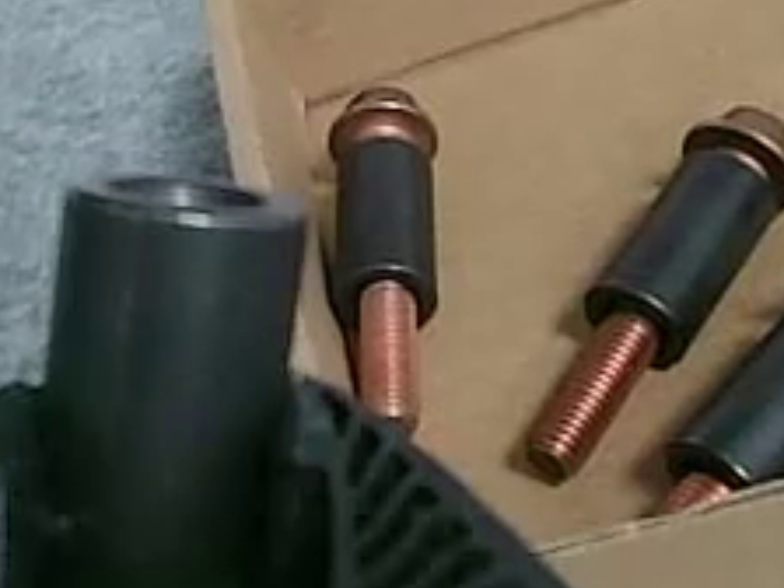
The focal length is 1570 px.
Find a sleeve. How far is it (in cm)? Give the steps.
Position in the image: (173, 295)
Edges: (37, 416), (276, 447)
Apparent size = √((276 - 37)² + (447 - 416)²) = 241 px
Real size ≈ 1.9 cm
Depth = focal length · real size / apparent size = 1570 · 1.9 / 241 = 12.4 cm
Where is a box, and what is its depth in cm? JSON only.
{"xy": [544, 1], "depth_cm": 32.0}
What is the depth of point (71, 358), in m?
0.124
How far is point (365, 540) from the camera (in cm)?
10.8
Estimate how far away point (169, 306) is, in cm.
12.0
